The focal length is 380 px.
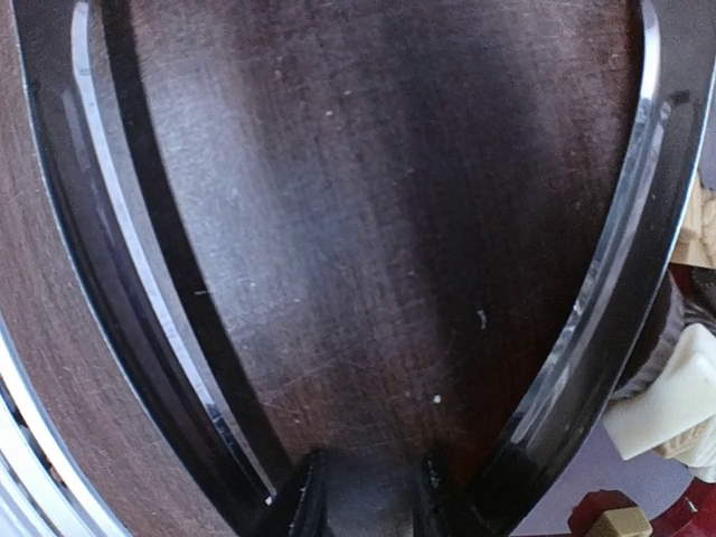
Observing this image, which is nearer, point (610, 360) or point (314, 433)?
point (610, 360)

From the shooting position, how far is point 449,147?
8.0cm

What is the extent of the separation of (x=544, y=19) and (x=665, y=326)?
8.0 centimetres

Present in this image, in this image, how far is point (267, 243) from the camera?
0.268 feet

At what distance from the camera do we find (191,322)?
0.275ft

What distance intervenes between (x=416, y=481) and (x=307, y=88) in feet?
0.347

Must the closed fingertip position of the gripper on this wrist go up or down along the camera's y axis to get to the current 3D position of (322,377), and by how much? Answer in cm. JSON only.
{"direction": "up", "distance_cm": 2.8}

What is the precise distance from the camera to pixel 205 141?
77 mm

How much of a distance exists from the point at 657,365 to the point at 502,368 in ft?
0.131

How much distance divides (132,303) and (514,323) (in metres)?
0.092

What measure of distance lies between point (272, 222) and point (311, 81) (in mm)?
32

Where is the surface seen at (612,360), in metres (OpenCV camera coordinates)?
(0.054, 0.021, 0.069)

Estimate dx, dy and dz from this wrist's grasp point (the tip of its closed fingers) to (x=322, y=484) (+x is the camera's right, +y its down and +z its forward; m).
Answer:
(-0.013, 0.004, -0.003)

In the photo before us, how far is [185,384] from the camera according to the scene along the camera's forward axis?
0.085 metres

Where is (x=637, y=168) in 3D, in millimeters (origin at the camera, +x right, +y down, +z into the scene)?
(73, -26, 81)

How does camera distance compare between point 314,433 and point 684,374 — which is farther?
point 314,433

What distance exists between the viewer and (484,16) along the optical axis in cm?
7.5

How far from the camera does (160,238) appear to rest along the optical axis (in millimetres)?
80

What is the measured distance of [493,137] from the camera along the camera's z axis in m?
0.080

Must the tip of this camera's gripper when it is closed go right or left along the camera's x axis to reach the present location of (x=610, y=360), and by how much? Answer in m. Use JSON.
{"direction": "right", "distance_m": 0.052}

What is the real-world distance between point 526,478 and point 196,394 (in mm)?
85

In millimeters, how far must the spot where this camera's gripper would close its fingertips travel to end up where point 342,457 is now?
8

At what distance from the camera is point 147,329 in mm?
80

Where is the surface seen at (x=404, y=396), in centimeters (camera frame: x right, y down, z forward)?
(1.0, 3.3, 9.0)
